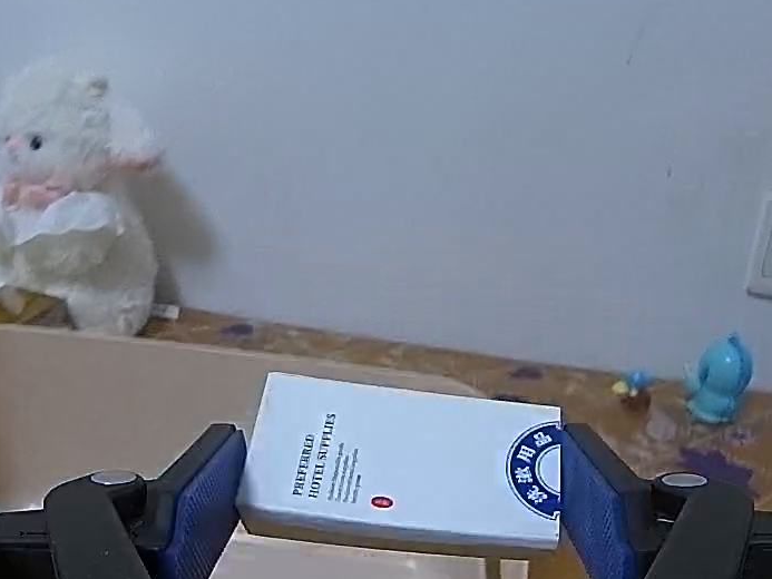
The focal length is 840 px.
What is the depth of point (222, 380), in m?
0.412
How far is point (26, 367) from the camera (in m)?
0.411
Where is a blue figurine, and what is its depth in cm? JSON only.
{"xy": [719, 382], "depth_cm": 60.2}
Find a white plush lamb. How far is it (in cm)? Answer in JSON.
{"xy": [57, 221], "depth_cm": 58.0}
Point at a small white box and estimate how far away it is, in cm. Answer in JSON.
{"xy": [341, 462], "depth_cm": 12.8}
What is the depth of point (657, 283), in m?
0.665
